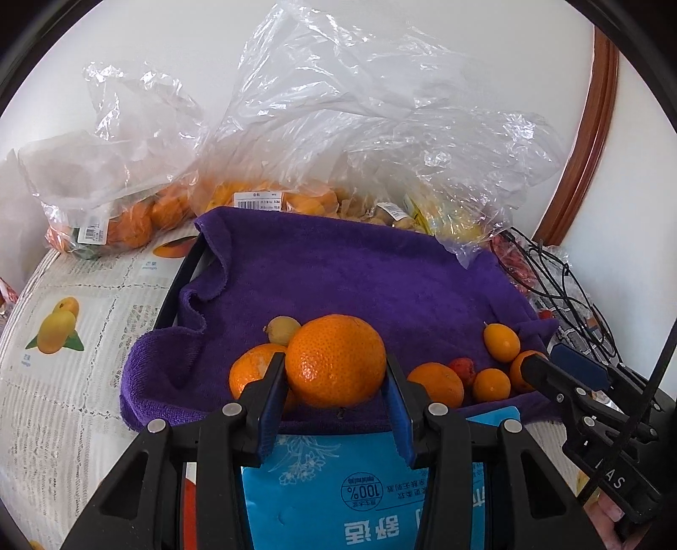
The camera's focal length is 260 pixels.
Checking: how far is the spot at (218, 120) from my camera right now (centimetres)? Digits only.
13.6
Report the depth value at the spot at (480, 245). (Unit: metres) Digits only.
0.217
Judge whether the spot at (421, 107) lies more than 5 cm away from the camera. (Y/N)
Y
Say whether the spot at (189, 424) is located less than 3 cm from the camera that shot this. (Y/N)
N
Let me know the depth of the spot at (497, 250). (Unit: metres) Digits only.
0.316
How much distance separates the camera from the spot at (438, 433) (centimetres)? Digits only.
6.4
